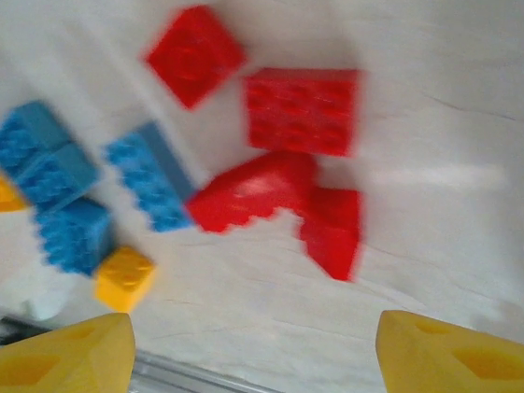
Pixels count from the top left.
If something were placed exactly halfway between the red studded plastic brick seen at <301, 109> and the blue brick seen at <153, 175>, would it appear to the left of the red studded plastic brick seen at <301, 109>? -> yes
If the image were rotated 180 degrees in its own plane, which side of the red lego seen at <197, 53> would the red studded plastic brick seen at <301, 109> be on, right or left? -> left
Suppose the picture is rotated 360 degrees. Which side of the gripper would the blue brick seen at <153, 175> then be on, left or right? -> left
